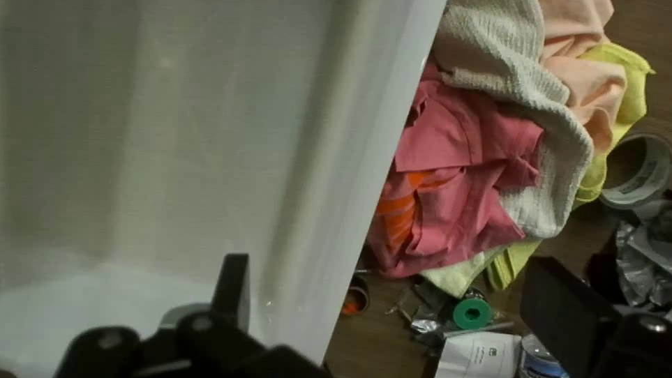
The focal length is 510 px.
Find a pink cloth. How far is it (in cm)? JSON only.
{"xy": [465, 155], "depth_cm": 53.7}
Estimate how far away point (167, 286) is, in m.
0.38
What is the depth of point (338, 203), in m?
0.27
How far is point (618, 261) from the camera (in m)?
0.62
